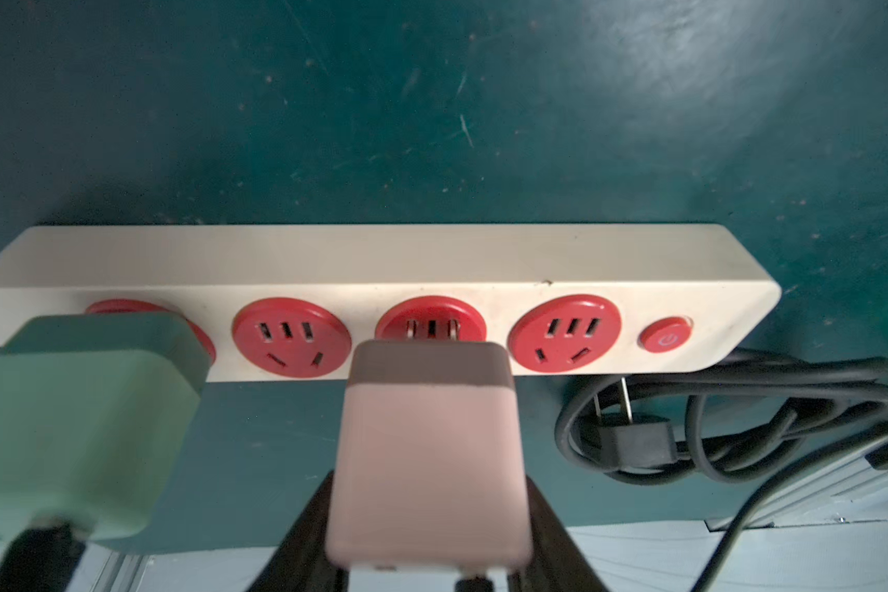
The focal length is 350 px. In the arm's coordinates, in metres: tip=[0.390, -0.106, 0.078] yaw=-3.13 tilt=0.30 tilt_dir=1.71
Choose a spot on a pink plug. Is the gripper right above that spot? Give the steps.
Pink plug: pixel (426, 462)
Going straight down, the gripper lands at: (423, 304)
Offset right in the image: about -0.001 m
Offset up in the image: about 0.028 m (as if seen from straight overhead; perspective puts the point's pixel below the landing spot)
Image right, in the arm's axes = (cos(yaw), sin(yaw)) = (cos(-3.13), sin(-3.13)) = (-1.000, -0.012)
Image up, in the arm's axes = (-sin(yaw), cos(yaw)) = (0.012, -1.000)
Move = offset right * image right + offset up * image up = -0.001 * (-1.000, -0.012) + 0.028 * (0.012, -1.000) = (0.001, -0.028) m
Target = tip + move = (0.390, -0.106) + (0.001, -0.028) = (0.391, -0.134) m
Length of the move = sqrt(0.001^2 + (-0.028)^2) = 0.028 m
Lined up (within 0.02 m)? 0.028 >= 0.02, so no
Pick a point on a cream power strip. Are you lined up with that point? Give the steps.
Cream power strip: pixel (368, 261)
Going straight down, the gripper lands at: (423, 304)
Offset right in the image: about -0.017 m
Offset up in the image: about 0.036 m
Image right, in the arm's axes = (cos(yaw), sin(yaw)) = (cos(-3.13), sin(-3.13)) = (-1.000, -0.012)
Image up, in the arm's axes = (-sin(yaw), cos(yaw)) = (0.012, -1.000)
Move = offset right * image right + offset up * image up = -0.017 * (-1.000, -0.012) + 0.036 * (0.012, -1.000) = (0.017, -0.036) m
Target = tip + move = (0.390, -0.106) + (0.017, -0.036) = (0.407, -0.142) m
Length of the move = sqrt(0.017^2 + (-0.036)^2) = 0.040 m
Lined up (within 0.02 m)? 0.040 >= 0.02, so no
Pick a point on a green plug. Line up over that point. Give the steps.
Green plug: pixel (61, 424)
Going straight down, the gripper lands at: (423, 304)
Offset right in the image: about -0.077 m
Offset up in the image: about 0.034 m (as if seen from straight overhead; perspective puts the point's pixel below the landing spot)
Image right, in the arm's axes = (cos(yaw), sin(yaw)) = (cos(-3.13), sin(-3.13)) = (-1.000, -0.012)
Image up, in the arm's axes = (-sin(yaw), cos(yaw)) = (0.012, -1.000)
Move = offset right * image right + offset up * image up = -0.077 * (-1.000, -0.012) + 0.034 * (0.012, -1.000) = (0.077, -0.033) m
Target = tip + move = (0.390, -0.106) + (0.077, -0.033) = (0.467, -0.139) m
Length of the move = sqrt(0.077^2 + (-0.033)^2) = 0.084 m
Lined up before the move (within 0.02 m)? 0.084 >= 0.02, so no
